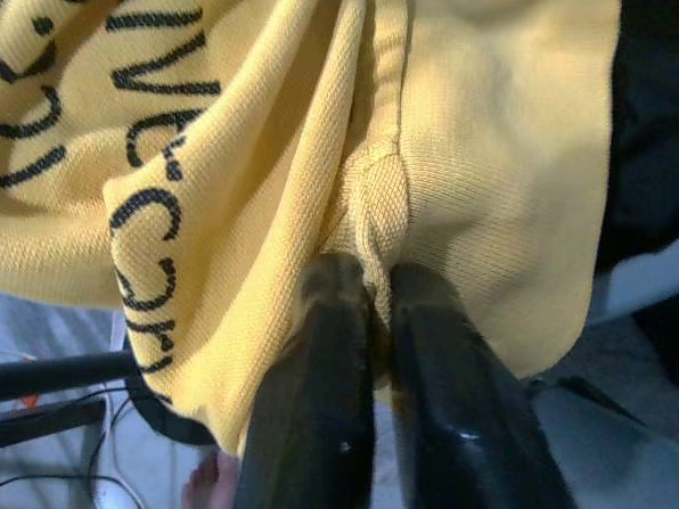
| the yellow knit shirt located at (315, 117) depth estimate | 0.099m |
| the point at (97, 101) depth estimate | 0.103m |
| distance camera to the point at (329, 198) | 0.100m |
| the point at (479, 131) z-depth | 0.104m |
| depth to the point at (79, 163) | 0.103m |
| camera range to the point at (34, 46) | 0.097m |
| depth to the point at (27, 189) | 0.104m |
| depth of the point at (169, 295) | 0.105m |
